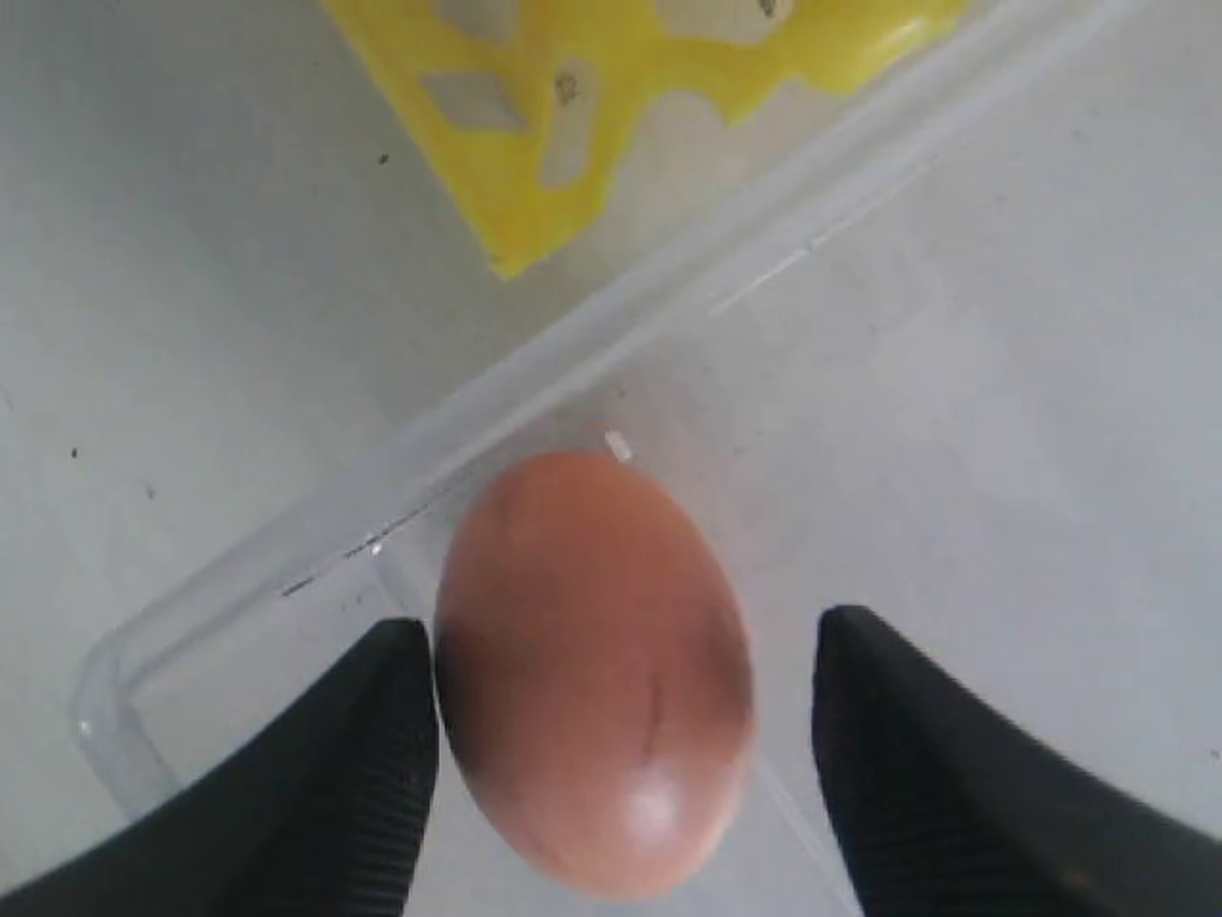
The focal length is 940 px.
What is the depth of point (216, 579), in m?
0.167
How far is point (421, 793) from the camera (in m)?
0.111
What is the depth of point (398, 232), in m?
0.151
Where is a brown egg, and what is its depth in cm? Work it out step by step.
Location: (596, 667)
Edge pixels: (438, 676), (751, 676)
Size in pixels = 751 − 438 = 313 px
Actual size ≈ 4.0 cm
Depth = focal length × actual size ÷ size in pixels = 940 × 4.0 ÷ 313 = 12.0 cm
